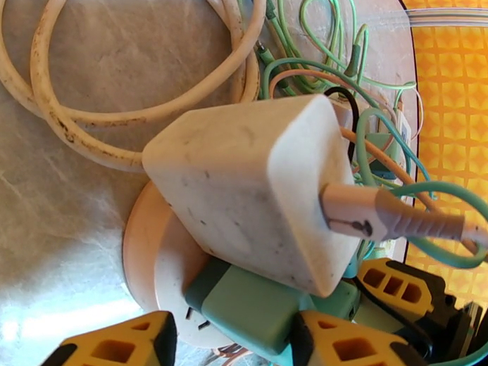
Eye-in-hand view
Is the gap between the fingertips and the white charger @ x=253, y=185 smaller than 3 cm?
Nope.
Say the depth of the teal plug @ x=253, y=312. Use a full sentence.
The camera sees the teal plug @ x=253, y=312 at a depth of 8.7 cm.
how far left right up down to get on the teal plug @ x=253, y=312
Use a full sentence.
Relative to where the gripper currently aims, the teal plug @ x=253, y=312 lies 0.6 cm right and 0.4 cm up.
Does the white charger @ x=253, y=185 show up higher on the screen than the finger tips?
Yep.
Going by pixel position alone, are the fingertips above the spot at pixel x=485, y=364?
Yep.
